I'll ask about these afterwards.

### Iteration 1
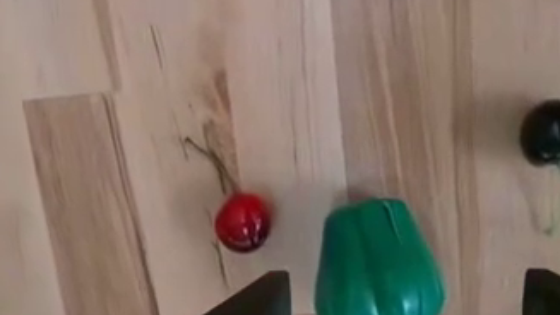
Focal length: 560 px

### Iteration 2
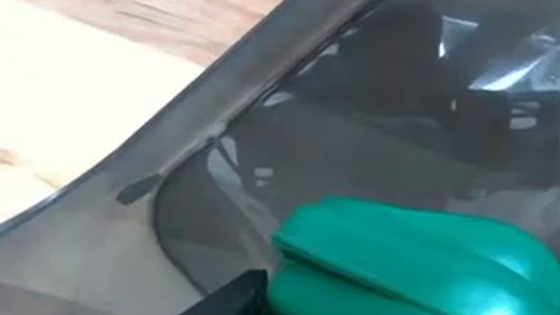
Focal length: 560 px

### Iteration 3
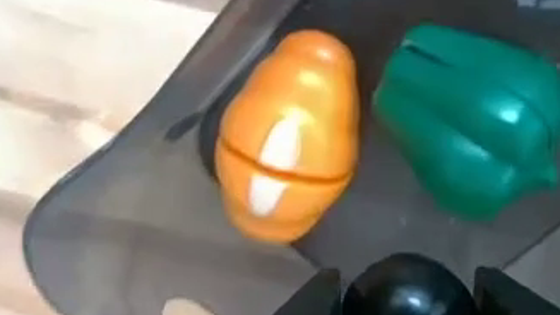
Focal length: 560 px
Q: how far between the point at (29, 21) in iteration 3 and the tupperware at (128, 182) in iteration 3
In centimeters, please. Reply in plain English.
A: Measured in 3D, the distance from the point at (29, 21) in iteration 3 to the tupperware at (128, 182) in iteration 3 is 6.5 cm.
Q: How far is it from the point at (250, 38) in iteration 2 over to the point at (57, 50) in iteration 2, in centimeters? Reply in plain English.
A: The Euclidean distance from the point at (250, 38) in iteration 2 to the point at (57, 50) in iteration 2 measures 5.7 cm.
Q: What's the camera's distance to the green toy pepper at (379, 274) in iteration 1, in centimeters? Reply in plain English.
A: The green toy pepper at (379, 274) in iteration 1 lies at roughly 18.8 cm from the camera.
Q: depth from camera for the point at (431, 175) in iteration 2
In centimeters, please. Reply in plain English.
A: The estimated depth of the point at (431, 175) in iteration 2 from the camera is 16.5 cm.
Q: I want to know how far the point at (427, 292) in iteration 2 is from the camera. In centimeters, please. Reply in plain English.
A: The point at (427, 292) in iteration 2 is at a depth of 8.1 cm.
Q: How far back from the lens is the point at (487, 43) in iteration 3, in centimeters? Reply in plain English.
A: The point at (487, 43) in iteration 3 appears at a camera distance of 14.8 cm.
